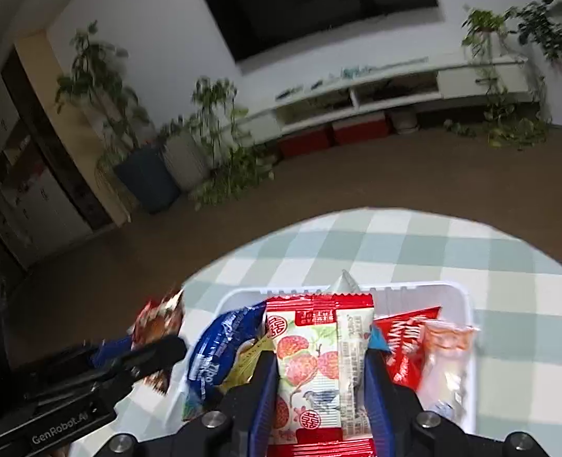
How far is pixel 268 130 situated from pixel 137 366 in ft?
6.06

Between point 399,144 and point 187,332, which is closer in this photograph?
point 187,332

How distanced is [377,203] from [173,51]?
179.3cm

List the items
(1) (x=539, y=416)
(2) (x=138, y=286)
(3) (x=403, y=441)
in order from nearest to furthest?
(3) (x=403, y=441) < (1) (x=539, y=416) < (2) (x=138, y=286)

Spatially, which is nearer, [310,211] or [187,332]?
[187,332]

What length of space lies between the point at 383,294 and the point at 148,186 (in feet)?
7.60

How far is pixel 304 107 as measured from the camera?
1.93 meters

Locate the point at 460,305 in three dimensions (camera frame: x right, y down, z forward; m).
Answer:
(0.157, 0.064, 0.241)

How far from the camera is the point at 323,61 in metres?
1.80

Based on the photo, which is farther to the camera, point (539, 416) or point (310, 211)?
point (310, 211)

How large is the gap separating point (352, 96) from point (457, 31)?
2.593ft

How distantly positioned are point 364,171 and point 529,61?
3.767 ft

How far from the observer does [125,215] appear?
2768 millimetres

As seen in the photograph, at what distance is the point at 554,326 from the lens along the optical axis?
19.3cm

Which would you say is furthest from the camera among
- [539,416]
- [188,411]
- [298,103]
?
[298,103]

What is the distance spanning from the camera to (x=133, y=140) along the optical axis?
2.25m

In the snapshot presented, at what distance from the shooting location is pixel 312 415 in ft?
0.33

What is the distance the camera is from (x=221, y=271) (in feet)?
1.59

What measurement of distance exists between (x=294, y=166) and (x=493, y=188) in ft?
3.90

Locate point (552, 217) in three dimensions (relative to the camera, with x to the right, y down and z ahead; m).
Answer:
(0.944, -0.085, 0.822)

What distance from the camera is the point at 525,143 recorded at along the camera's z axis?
122.1cm

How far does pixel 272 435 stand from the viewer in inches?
3.92

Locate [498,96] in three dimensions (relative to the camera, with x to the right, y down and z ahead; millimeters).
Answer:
(1099, -759, 1294)
